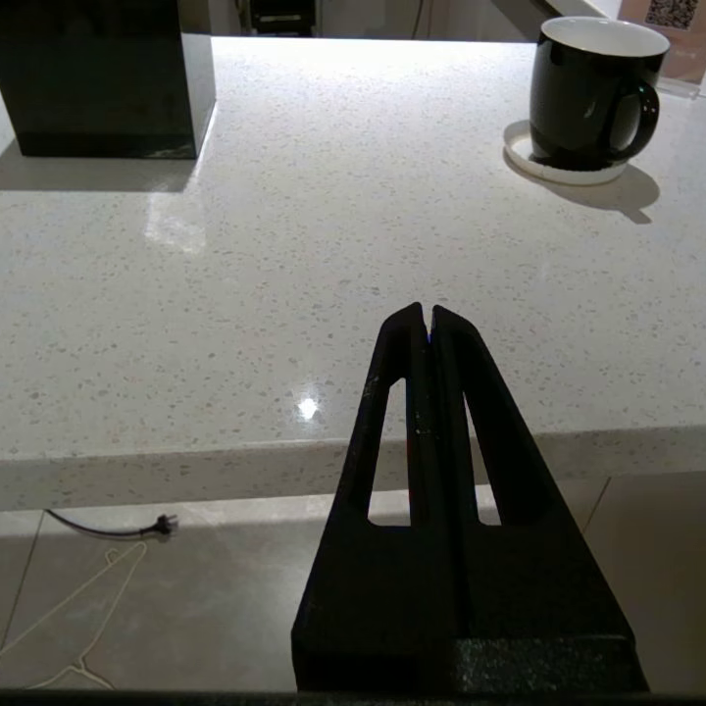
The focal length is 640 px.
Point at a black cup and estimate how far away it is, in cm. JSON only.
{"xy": [600, 55], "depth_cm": 41.9}
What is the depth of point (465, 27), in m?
1.592
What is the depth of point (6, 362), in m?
0.315
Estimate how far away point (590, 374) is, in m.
0.329
